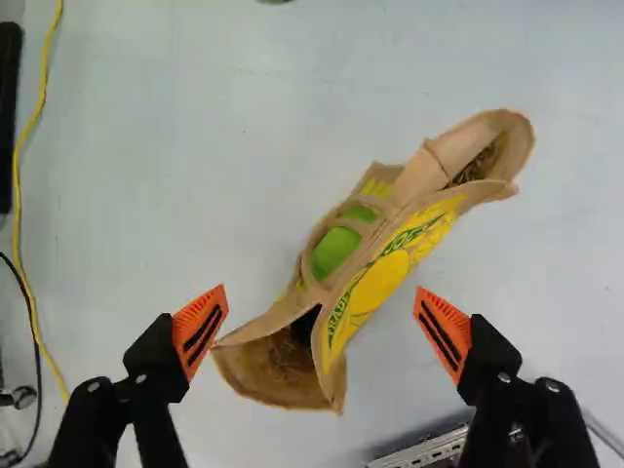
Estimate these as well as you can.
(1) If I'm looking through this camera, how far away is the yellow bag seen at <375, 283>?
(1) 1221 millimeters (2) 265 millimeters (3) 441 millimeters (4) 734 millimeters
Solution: 3
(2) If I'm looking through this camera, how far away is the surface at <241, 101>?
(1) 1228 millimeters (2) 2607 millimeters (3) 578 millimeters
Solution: 3
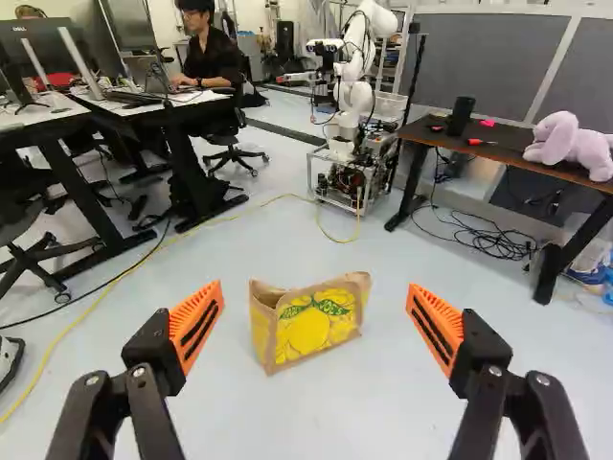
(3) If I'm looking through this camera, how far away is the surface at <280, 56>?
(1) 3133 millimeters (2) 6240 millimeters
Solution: 2
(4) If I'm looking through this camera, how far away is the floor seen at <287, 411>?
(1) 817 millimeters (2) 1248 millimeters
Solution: 1
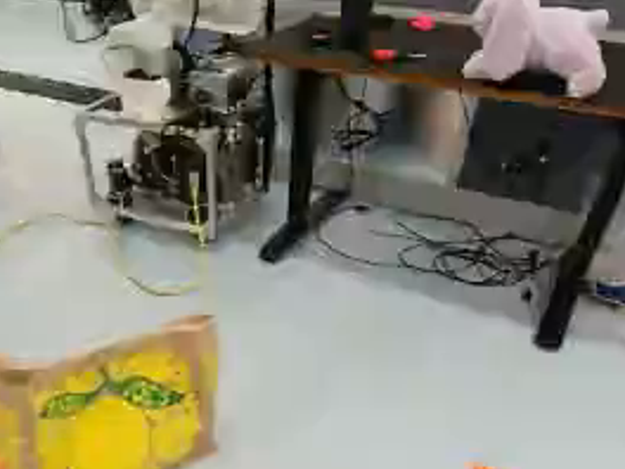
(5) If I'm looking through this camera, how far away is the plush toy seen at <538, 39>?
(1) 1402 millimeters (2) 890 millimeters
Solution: 1
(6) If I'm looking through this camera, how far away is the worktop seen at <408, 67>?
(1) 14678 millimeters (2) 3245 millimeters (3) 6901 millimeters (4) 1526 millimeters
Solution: 4
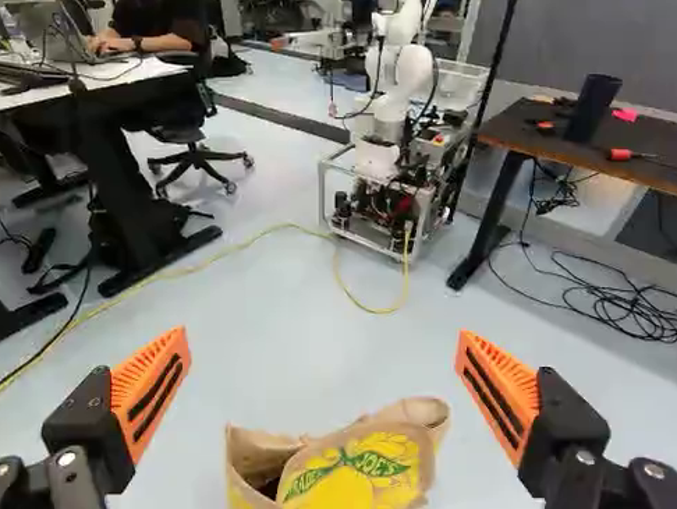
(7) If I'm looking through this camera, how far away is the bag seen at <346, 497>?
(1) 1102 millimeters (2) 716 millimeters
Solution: 2
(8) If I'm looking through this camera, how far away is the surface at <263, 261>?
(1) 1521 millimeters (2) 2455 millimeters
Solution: 1
